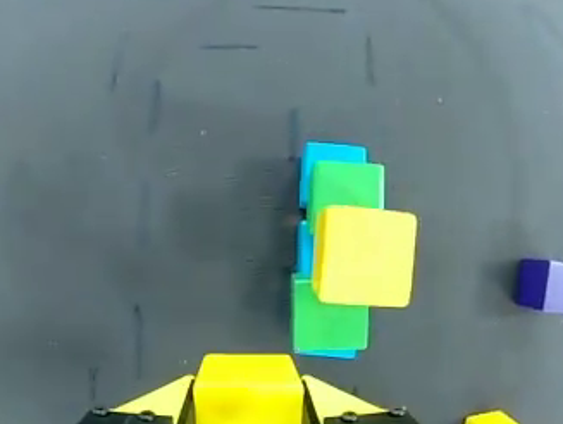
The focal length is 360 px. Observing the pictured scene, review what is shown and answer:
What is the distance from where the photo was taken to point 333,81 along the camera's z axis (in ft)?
0.686

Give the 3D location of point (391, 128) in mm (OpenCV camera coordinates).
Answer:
(66, -50, 207)

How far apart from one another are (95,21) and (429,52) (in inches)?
9.18

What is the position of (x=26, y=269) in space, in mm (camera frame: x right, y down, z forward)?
(-167, 35, 194)

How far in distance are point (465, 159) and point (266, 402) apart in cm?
18.9

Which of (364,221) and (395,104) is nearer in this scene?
(364,221)

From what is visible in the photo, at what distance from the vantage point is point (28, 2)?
0.215 metres

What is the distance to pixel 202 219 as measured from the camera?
0.200 m

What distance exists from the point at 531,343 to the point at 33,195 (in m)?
0.353

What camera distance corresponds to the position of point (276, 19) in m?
0.213

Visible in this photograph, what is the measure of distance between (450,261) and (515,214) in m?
0.061

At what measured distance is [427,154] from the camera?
206mm

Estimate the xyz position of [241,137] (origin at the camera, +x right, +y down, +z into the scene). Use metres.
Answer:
(-0.022, -0.043, 0.205)

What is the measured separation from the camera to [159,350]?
0.192 metres

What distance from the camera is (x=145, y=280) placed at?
0.642ft

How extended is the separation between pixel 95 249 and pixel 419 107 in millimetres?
216

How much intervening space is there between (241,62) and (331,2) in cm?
7.8

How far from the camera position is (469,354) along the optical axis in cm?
19.5

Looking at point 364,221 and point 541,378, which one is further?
point 541,378

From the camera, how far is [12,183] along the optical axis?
0.199m

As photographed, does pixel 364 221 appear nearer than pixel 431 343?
Yes
